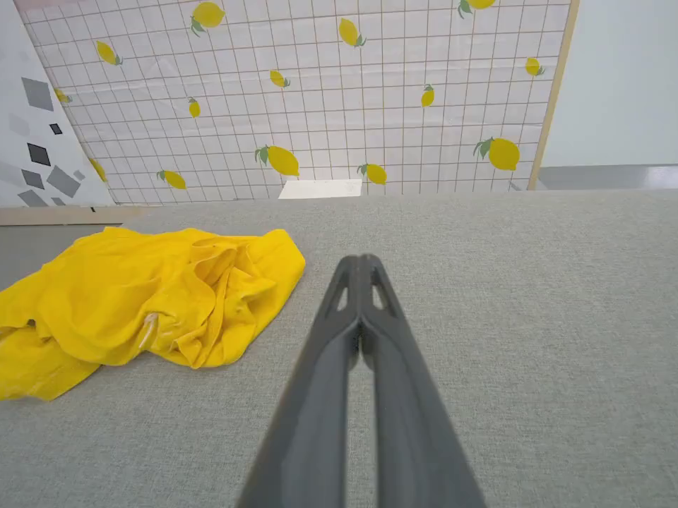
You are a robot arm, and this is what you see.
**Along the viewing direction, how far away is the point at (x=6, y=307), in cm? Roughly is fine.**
Approx. 25cm

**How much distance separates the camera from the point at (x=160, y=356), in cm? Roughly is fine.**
Approx. 27cm

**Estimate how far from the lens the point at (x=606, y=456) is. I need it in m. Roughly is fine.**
Approx. 0.18m

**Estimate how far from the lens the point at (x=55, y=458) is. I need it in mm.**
Approx. 221mm

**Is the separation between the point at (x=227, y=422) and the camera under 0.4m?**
Yes

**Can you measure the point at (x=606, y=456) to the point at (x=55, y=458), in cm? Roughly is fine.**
Approx. 33cm

